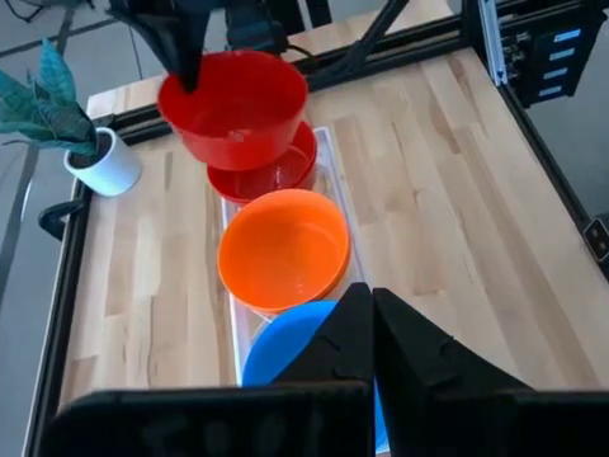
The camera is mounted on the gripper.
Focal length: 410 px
Input: What's the camera depth reading for point column 38, row 307? (Unit: cm) Roughly is fine. Format: JSON
Output: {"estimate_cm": 175}
Input: Is point column 34, row 112 less than 30 centimeters from the camera? Format: JSON
Output: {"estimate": false}
Input: Find out if point column 64, row 239 is farther than 50 centimeters from the camera
Format: JSON
Output: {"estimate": true}
Input: Can you tell how far point column 561, row 305 is from the camera? (Unit: cm) Roughly is fine. Format: JSON
Output: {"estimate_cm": 46}
Input: Compared with point column 22, row 324, is point column 61, row 51 closer to the camera? Format: JSON
Output: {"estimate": false}
Input: Taking depth into account, what's the distance between point column 38, row 307 and point column 64, row 239? (Unit: cm) Roughly is fine. Format: JSON
Output: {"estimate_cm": 129}
Input: Checking: how far is point column 321, row 125 from my camera right now? (Unit: cm) Roughly is fine. Format: JSON
Output: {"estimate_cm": 70}
